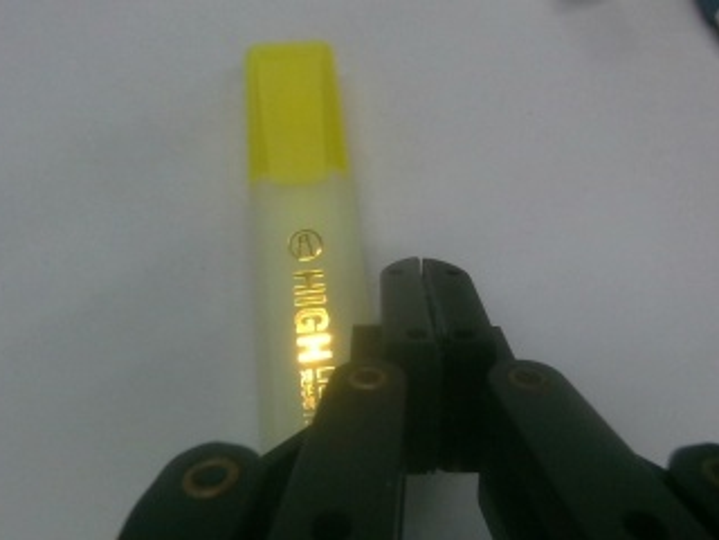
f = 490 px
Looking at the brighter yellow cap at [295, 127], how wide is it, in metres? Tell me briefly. The brighter yellow cap at [295, 127] has a width of 0.021 m.
